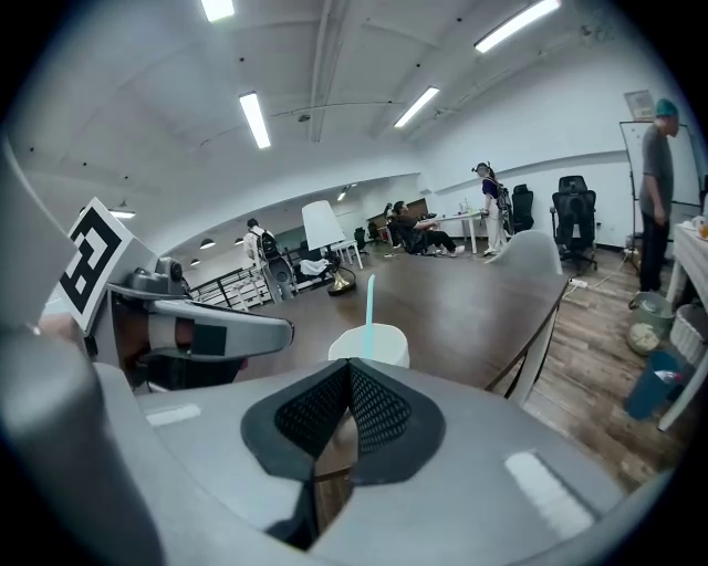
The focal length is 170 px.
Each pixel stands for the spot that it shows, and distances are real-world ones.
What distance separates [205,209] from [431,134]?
5.80m

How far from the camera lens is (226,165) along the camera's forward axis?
2897 mm

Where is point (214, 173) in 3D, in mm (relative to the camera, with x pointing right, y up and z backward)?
(-3248, 2520, -2864)

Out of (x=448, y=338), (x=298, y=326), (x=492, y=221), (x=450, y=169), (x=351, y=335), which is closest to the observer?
(x=351, y=335)

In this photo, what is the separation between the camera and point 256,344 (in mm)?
101

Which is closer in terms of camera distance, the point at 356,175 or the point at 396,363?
the point at 396,363

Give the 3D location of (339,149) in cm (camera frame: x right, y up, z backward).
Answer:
(-31.8, 319.4, -349.5)

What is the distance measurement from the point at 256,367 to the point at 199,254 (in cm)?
554.6

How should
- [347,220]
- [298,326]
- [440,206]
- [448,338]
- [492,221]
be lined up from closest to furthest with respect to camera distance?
[448,338] < [298,326] < [492,221] < [440,206] < [347,220]

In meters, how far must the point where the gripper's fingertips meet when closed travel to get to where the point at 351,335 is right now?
0.13

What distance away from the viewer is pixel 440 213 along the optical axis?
413.6 cm

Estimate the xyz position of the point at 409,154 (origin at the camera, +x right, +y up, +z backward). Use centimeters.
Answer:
(161.0, 350.7, -388.7)

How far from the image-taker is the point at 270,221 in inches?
166.97

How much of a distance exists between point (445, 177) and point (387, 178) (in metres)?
1.52

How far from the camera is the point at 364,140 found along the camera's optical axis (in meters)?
3.54

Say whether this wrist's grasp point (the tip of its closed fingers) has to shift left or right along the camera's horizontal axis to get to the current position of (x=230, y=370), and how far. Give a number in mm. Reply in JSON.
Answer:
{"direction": "left", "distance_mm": 89}

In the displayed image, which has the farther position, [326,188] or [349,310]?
[326,188]

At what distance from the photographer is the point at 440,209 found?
406.9 cm

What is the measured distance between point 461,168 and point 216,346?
454.6cm

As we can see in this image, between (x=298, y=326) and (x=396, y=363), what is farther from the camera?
(x=298, y=326)

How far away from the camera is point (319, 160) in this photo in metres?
3.48

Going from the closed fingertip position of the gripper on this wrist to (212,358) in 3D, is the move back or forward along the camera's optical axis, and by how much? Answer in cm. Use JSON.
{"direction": "back", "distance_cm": 2.7}

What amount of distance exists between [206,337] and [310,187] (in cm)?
431.3

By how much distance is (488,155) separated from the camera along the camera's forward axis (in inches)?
87.38

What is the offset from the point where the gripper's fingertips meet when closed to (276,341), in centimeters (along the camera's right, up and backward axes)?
(-4.9, 0.8, -0.7)

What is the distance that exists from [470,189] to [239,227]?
5.83 metres

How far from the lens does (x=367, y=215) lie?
16.811 ft
